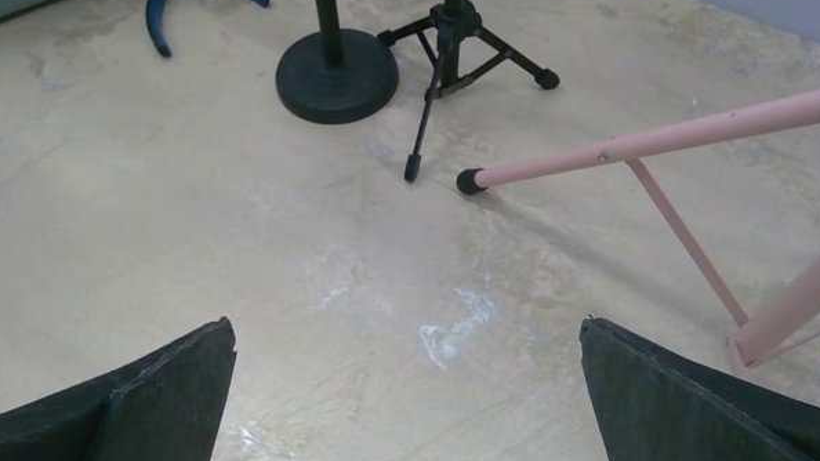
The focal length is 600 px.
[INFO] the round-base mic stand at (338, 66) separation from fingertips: 16.2 in
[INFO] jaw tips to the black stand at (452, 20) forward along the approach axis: 13.0 in
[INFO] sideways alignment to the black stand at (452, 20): right by 1.3 in
